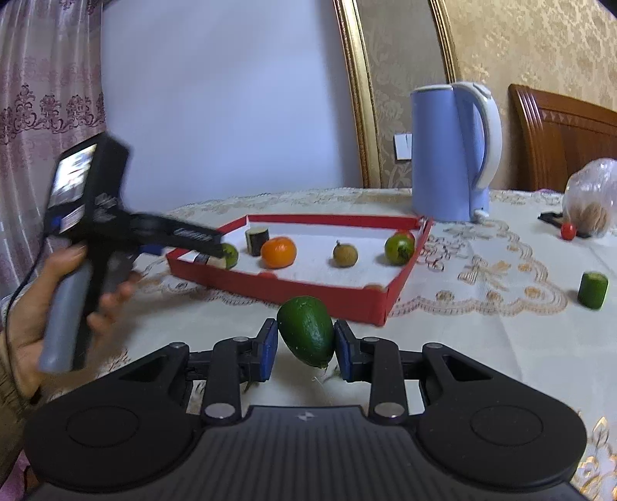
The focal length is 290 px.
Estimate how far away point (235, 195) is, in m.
1.18
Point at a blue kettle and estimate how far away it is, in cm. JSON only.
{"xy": [452, 150], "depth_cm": 38.9}
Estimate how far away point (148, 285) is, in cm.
37.1
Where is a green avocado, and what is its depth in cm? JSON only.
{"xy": [307, 329], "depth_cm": 13.0}
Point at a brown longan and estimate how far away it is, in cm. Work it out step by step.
Position in the image: (345, 254)
Edge pixels: (333, 252), (357, 258)
Size in pixels = √((357 - 333)² + (258 - 252)²) = 25 px
True size ≈ 2.9 cm
Depth = focal length × true size / size in pixels = 290 × 2.9 / 25 = 33.6 cm
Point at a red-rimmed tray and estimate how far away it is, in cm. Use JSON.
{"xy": [335, 299], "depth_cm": 23.3}
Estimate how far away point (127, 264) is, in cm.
21.3
